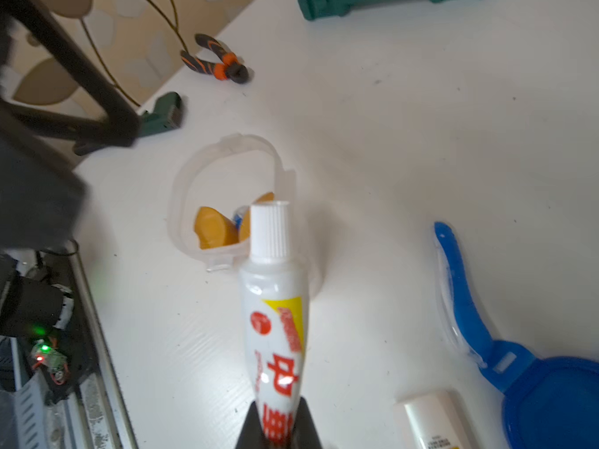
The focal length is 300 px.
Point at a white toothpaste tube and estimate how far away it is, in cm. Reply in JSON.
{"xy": [272, 319], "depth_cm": 6.7}
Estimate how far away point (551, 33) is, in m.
0.290
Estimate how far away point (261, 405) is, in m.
0.074
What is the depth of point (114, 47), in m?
0.505
